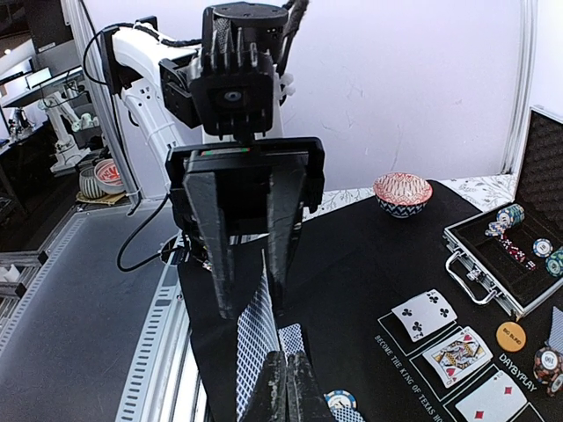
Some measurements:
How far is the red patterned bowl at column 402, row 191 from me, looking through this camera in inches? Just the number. 21.9
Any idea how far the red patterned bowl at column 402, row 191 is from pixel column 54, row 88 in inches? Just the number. 39.1
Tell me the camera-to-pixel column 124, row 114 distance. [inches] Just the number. 24.6
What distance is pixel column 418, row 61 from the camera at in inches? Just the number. 21.8
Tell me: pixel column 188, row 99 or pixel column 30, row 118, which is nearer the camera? pixel column 188, row 99
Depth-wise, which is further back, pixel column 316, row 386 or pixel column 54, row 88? pixel column 54, row 88
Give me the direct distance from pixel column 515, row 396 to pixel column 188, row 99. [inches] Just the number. 19.3
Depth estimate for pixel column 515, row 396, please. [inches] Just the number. 9.4
